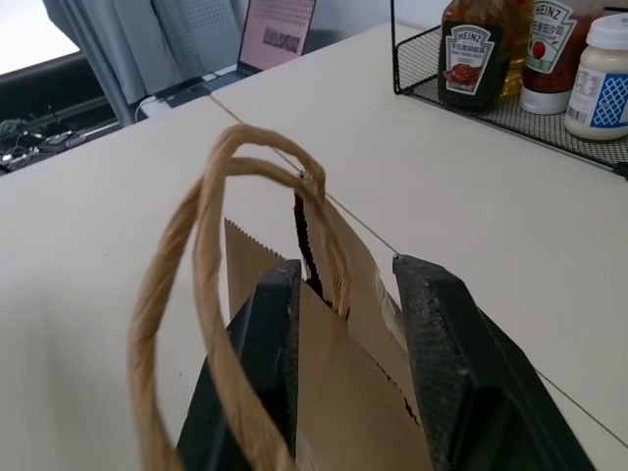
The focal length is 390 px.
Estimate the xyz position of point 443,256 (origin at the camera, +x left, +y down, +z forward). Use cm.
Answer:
(-10.3, 1.5, 29.9)

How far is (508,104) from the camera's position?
1.452ft

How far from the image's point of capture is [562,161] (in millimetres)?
355

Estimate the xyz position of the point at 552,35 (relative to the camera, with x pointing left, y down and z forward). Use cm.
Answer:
(-23.1, -19.0, 36.4)

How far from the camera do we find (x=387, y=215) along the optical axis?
0.347 metres

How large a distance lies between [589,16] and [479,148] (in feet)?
0.460

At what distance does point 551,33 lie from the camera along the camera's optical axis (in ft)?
1.190

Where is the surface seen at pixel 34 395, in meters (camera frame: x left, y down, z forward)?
(0.201, 0.116, 0.282)

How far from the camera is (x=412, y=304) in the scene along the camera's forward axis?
0.086 m

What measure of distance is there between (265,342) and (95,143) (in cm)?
65.2

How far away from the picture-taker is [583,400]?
0.678 ft

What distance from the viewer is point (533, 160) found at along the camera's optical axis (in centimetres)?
36.5

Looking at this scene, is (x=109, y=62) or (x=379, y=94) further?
(x=109, y=62)

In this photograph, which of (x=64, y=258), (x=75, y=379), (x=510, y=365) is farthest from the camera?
(x=64, y=258)

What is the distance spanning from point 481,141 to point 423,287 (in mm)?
375

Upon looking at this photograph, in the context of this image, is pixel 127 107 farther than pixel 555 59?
Yes

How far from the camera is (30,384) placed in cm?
29.0

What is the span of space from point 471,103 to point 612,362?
31.0cm

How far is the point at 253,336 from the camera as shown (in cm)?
6.5

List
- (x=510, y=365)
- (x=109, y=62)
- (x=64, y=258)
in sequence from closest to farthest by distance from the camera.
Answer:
1. (x=510, y=365)
2. (x=64, y=258)
3. (x=109, y=62)

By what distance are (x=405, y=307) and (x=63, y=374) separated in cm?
29.9

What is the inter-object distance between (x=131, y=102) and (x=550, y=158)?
52.42 inches
